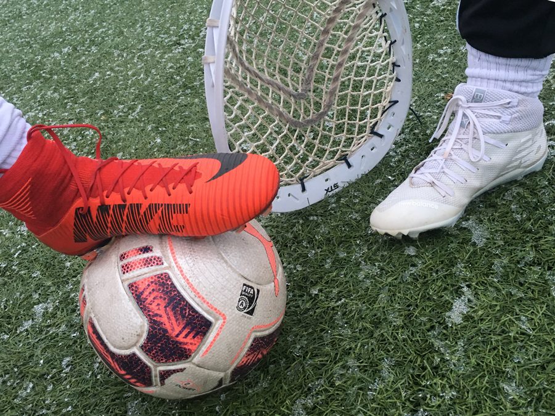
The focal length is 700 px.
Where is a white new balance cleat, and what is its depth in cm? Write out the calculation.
Position in the image: (466, 160)
Edge pixels: (380, 233), (536, 98)
Size in pixels = sqrt((536 - 380)^2 + (233 - 98)^2) = 206 px
Real size ≈ 26.1 cm
Depth = focal length * real size / size in pixels = 700 * 26.1 / 206 = 88.7 cm
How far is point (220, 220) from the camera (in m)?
0.735
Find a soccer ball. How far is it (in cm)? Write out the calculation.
Position in the image: (184, 309)
Edge pixels: (84, 326), (284, 293)
Size in pixels = sqrt((284 - 84)^2 + (326 - 293)^2) = 203 px
Real size ≈ 21.5 cm
Depth = focal length * real size / size in pixels = 700 * 21.5 / 203 = 74.1 cm
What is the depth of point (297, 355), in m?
0.818
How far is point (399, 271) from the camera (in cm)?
86.7
